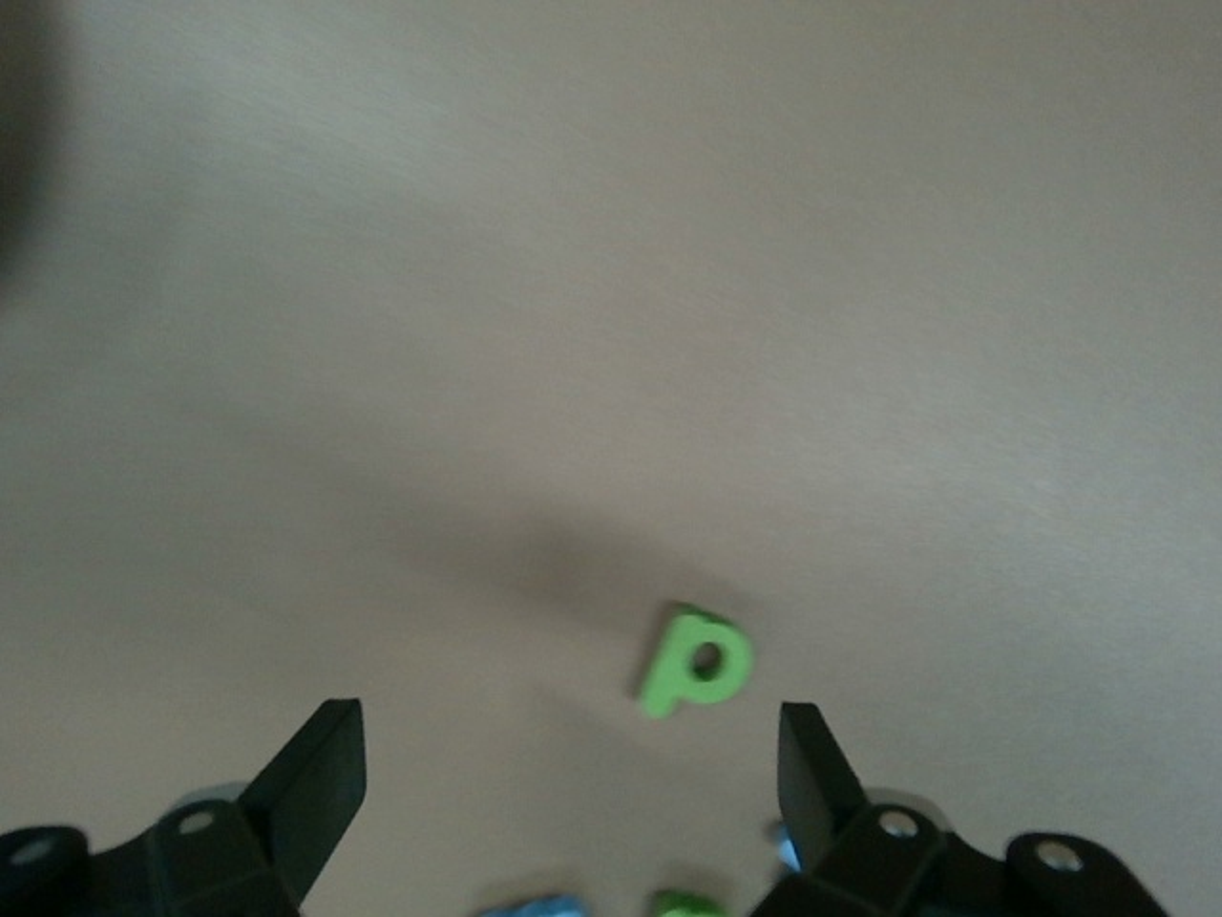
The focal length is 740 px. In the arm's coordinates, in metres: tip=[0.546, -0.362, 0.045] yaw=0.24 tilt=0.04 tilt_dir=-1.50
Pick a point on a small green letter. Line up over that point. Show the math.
Small green letter: at (676, 677)
Spot straight below the gripper: (582, 661)
Offset right in the picture: about 0.026 m
Offset up in the picture: about -0.001 m
Picture right, in the arm's axes = (cos(yaw), sin(yaw)) = (cos(0.24), sin(0.24)) = (0.971, 0.238)
Picture up, in the arm's axes = (-sin(yaw), cos(yaw)) = (-0.238, 0.971)
Move = offset right * picture right + offset up * picture up = 0.026 * (0.971, 0.238) + (-0.001) * (-0.238, 0.971) = (0.025, 0.005) m
Goal = tip + move = (0.546, -0.362) + (0.025, 0.005) = (0.571, -0.357) m
Length of the move = sqrt(0.025^2 + 0.005^2) = 0.025 m
Lined up already (within 0.02 m)? 0.025 >= 0.02, so no
